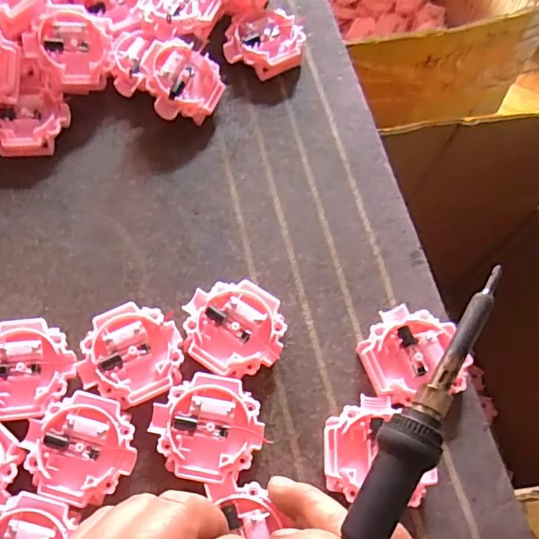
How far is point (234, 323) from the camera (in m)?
0.265
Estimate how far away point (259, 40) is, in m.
0.338
